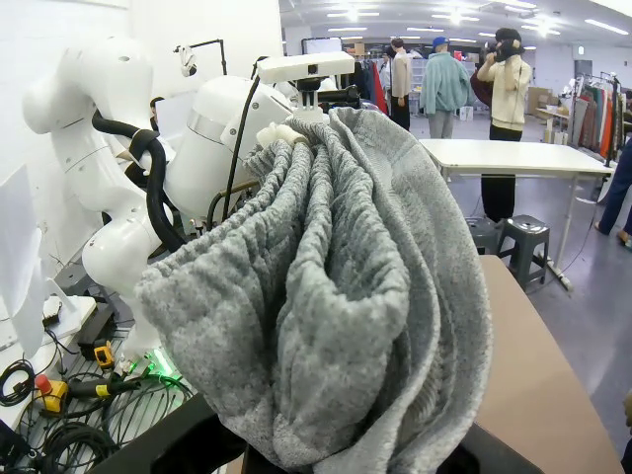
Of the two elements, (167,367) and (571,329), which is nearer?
(167,367)

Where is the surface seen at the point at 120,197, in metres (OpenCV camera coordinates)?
(-0.416, -0.107, 0.683)

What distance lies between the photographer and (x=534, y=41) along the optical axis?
5206mm

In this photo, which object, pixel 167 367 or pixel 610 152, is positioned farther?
pixel 610 152

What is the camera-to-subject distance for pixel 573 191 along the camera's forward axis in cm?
184.8

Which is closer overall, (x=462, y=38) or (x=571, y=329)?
(x=571, y=329)

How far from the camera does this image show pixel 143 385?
2.352 feet

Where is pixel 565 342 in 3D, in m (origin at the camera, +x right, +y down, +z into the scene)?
(1.329, 0.506, 1.537)

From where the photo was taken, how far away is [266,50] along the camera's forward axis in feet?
11.42

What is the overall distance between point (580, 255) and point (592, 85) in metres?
2.67

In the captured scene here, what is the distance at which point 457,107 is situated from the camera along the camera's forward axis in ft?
11.12

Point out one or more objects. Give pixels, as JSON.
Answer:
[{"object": "gathered waistband", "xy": [336, 297]}]

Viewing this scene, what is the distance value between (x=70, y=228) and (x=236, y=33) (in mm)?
2635

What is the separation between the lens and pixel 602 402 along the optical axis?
45.56 inches

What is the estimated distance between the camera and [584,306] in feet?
5.67

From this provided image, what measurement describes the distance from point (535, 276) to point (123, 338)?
7.114ft

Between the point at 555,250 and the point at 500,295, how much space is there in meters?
2.09

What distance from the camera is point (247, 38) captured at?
11.137 feet
